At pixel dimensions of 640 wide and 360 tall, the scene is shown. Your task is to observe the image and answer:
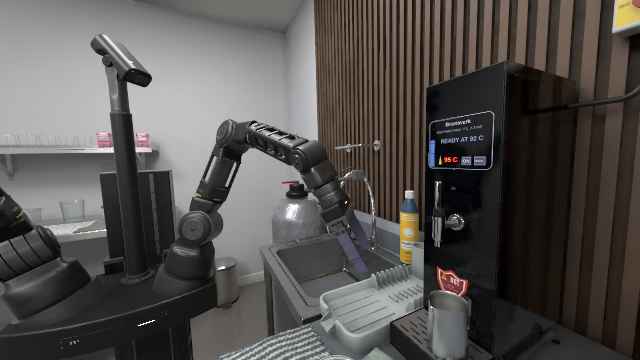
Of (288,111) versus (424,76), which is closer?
(424,76)

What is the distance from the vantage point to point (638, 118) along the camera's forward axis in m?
0.457

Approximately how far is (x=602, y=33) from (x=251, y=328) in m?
2.240

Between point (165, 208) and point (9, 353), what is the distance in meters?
0.451

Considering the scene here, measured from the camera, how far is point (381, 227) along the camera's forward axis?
43.49 inches

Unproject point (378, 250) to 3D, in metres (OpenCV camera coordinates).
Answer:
(0.280, 0.337, 1.072)

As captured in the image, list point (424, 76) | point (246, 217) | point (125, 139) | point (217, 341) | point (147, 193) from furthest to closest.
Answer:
point (246, 217) → point (217, 341) → point (424, 76) → point (147, 193) → point (125, 139)

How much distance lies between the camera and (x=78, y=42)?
1.682m

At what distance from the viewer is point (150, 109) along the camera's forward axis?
190.0cm

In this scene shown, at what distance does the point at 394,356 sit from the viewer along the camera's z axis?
19.48 inches

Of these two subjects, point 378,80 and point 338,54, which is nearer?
point 378,80

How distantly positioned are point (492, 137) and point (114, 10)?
8.732 feet

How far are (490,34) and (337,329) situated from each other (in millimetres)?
930

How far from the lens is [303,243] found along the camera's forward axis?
118.9cm

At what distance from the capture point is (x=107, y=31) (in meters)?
1.748

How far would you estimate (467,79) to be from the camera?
44.1cm

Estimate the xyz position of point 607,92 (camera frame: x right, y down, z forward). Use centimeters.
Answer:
(62.8, -19.1, 49.0)

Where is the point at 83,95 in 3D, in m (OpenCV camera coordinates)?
(-1.808, -0.646, 1.714)

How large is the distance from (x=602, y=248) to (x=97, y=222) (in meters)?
2.394

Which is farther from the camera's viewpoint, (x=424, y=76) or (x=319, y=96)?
(x=319, y=96)

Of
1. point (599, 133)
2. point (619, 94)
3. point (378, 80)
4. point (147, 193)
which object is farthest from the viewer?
point (378, 80)

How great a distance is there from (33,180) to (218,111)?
4.557 ft

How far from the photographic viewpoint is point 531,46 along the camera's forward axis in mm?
597
